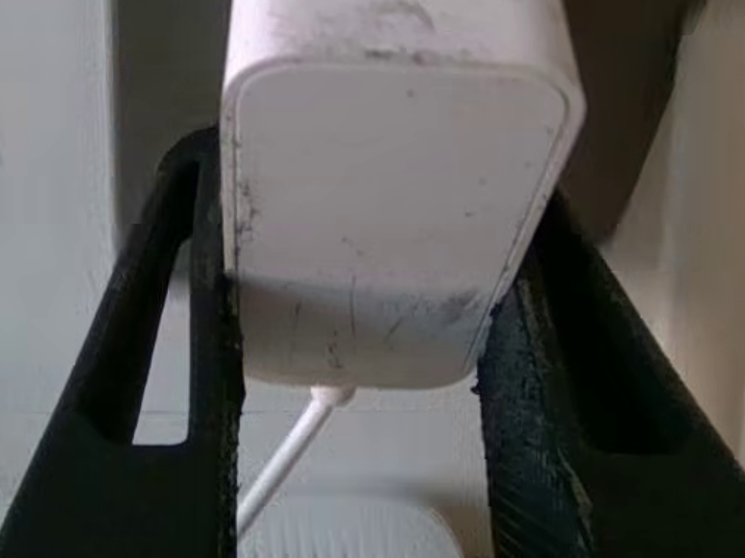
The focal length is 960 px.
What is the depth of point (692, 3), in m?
0.142
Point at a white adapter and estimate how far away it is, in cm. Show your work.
Position in the image: (404, 102)
Opposite edges: (225, 65), (577, 80)
Span in the image = sqrt((577 - 225)^2 + (80 - 65)^2) = 352 px
Real span ≈ 3.0 cm
Distance from the camera = focal length * real span / span in the image = 960 * 3.0 / 352 = 8.2 cm
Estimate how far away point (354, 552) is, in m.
0.210
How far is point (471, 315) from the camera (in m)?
0.104
